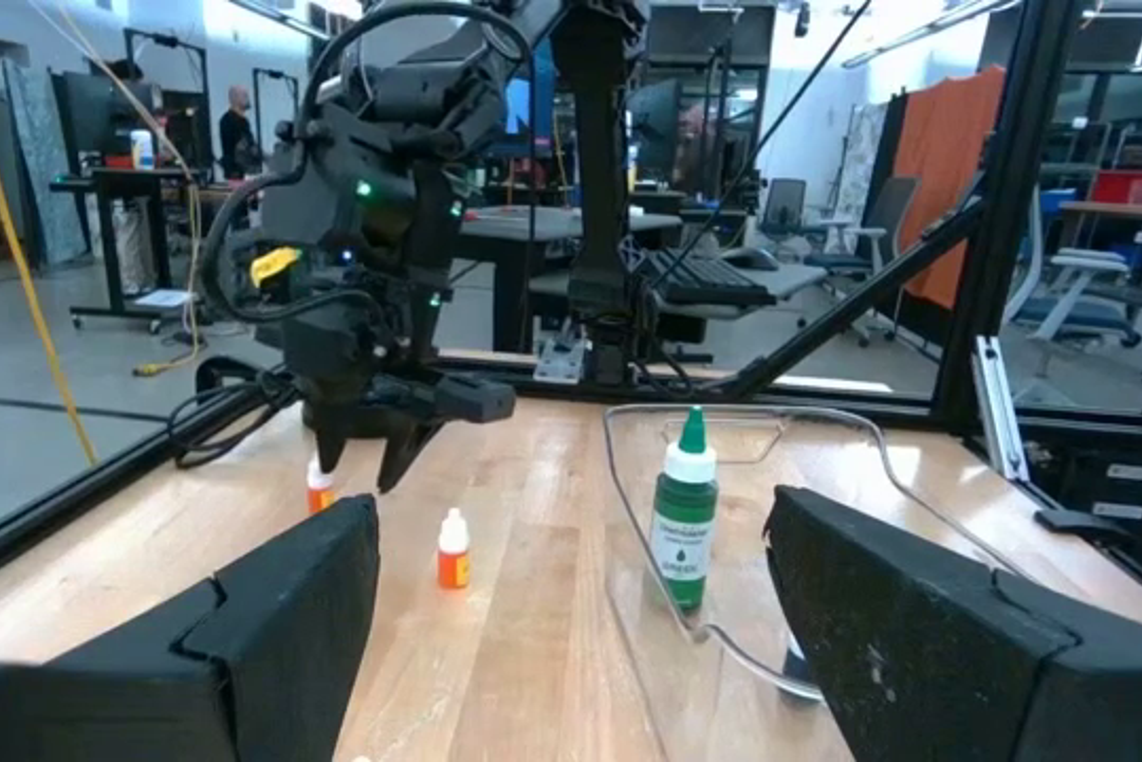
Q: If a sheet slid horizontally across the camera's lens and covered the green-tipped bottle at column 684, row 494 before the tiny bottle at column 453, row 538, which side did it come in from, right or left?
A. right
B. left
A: A. right
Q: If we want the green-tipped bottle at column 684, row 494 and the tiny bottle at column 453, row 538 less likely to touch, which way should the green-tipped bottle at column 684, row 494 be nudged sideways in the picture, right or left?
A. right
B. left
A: A. right
